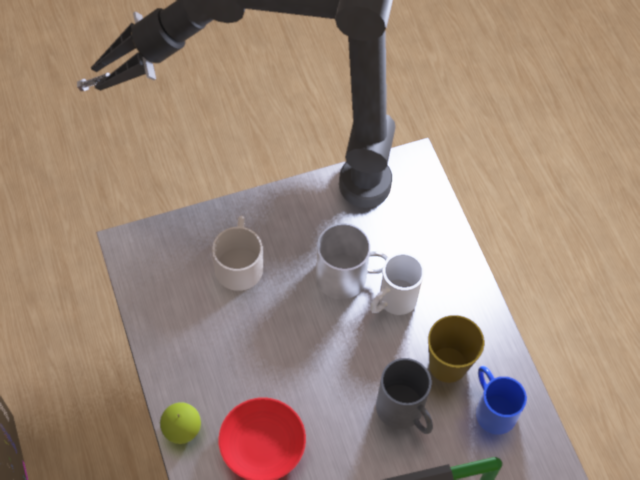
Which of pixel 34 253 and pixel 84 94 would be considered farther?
pixel 84 94

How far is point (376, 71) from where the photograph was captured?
67.33 inches

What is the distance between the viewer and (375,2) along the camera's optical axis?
1572 millimetres

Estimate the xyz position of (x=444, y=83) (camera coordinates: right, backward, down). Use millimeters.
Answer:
(337, -3049, -424)

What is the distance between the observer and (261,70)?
305.3 cm

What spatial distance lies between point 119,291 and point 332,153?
1.11m

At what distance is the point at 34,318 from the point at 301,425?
43.70 inches

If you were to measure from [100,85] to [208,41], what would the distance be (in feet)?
4.05

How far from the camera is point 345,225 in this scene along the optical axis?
188.2 cm

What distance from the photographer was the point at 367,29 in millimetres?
1601

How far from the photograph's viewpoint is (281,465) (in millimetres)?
1783

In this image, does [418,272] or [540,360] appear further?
[540,360]

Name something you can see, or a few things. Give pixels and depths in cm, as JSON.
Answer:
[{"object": "mug", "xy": [402, 276], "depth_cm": 194.0}]

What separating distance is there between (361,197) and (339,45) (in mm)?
1199

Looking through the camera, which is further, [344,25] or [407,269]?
[407,269]

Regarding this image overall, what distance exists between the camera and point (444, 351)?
1.89 metres

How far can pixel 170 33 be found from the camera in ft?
5.95

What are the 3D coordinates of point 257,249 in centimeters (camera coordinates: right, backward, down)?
(-10.8, -194.0, 1.6)
